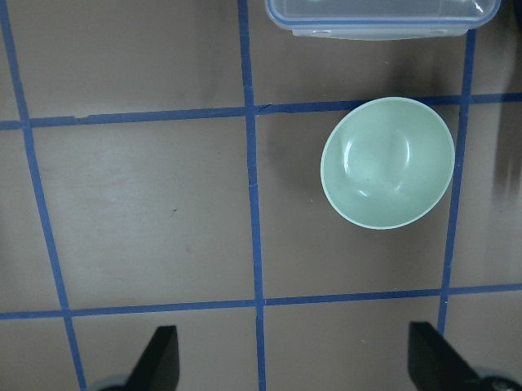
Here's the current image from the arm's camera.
Q: distance gripper fingertips→the green bowl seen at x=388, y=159? Use m.
A: 0.32 m
